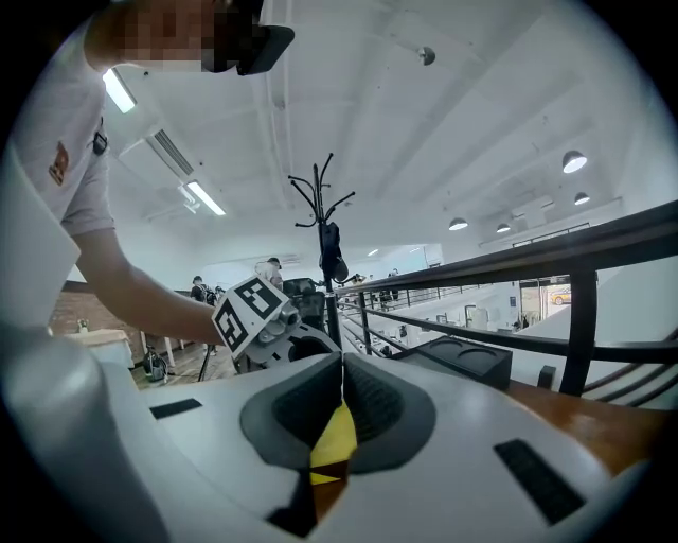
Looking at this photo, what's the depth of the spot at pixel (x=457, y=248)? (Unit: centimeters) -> 565.9 cm
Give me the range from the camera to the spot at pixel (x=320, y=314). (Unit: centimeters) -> 182.7 cm
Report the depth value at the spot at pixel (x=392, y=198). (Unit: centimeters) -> 489.9 cm
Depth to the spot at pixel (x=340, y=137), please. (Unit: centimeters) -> 256.8 cm
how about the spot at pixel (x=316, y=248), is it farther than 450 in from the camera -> No
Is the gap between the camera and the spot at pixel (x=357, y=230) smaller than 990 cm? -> Yes
